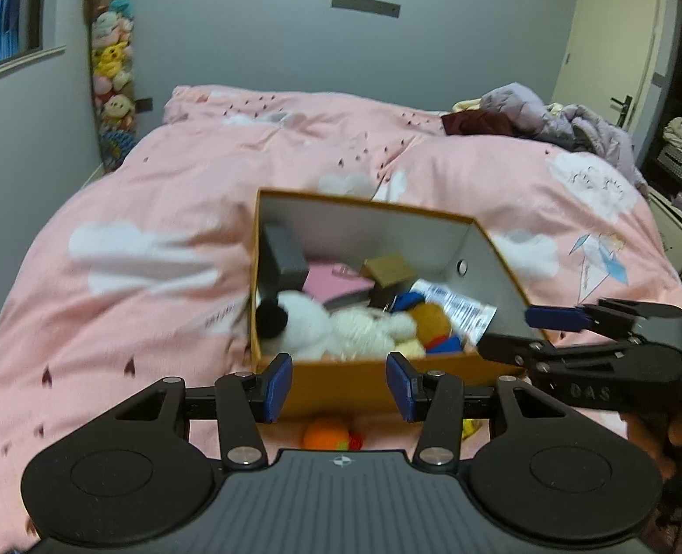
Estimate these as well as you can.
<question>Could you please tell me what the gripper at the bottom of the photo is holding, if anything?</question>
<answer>Nothing, its jaws are empty</answer>
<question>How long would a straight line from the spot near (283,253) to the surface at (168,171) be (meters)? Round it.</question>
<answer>Best guess: 0.20m.</answer>
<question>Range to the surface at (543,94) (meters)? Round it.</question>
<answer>The surface at (543,94) sits about 1.97m away.</answer>
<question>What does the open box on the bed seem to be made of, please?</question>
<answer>It seems to be made of cardboard.</answer>
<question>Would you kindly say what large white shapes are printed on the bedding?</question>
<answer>Clouds</answer>
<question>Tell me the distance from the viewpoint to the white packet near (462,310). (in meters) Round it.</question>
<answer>I'd estimate 0.39m.</answer>
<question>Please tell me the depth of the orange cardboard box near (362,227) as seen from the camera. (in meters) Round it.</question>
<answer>I'd estimate 0.41m.</answer>
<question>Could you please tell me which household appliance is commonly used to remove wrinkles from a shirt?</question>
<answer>An iron</answer>
